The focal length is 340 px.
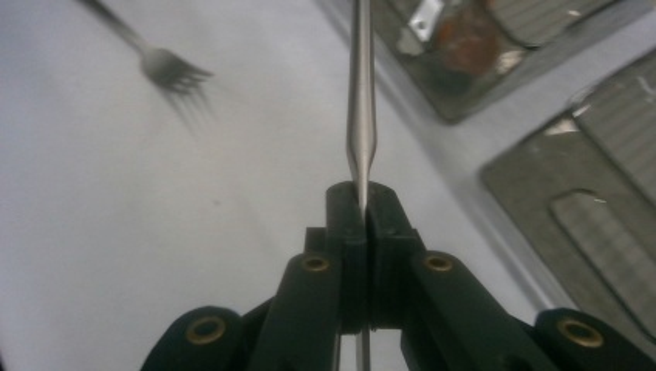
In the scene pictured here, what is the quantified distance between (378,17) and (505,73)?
0.311 ft

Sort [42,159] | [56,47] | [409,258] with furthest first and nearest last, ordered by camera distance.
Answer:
[56,47], [42,159], [409,258]

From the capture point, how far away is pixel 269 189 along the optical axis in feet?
0.64

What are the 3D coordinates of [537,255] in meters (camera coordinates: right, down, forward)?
(0.126, 0.042, 0.200)

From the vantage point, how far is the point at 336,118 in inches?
8.36

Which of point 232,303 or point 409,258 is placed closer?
point 409,258

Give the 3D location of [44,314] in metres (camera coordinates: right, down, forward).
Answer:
(-0.136, 0.062, 0.160)

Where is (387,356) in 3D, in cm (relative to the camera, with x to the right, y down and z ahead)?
(3.1, 8.9, 17.4)

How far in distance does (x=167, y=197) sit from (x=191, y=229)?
0.90 inches

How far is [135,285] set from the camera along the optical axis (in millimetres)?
169

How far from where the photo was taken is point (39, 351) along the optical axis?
0.16 m

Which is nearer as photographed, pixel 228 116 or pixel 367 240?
pixel 367 240

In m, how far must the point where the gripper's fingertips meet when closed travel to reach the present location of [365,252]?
0.04

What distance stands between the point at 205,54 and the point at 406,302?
0.20m

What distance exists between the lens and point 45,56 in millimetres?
200

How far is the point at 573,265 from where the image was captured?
0.588 feet

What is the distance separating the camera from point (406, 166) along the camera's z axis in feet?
0.68

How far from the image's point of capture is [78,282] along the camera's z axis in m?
0.17

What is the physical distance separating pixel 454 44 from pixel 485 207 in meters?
0.10

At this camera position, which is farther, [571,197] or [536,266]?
[536,266]

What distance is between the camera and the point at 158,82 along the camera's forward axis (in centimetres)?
20.5

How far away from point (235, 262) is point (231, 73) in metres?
0.12

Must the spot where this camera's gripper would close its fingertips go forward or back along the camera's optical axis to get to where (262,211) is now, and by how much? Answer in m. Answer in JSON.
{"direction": "forward", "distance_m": 0.077}

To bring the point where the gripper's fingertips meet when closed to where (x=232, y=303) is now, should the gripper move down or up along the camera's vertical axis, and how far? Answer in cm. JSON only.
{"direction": "down", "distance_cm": 5.4}

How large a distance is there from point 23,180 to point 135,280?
8.2 centimetres

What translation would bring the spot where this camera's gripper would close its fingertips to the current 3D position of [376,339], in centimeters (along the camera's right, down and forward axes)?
(1.7, 7.4, 6.3)

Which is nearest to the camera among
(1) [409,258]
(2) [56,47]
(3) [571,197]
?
(1) [409,258]
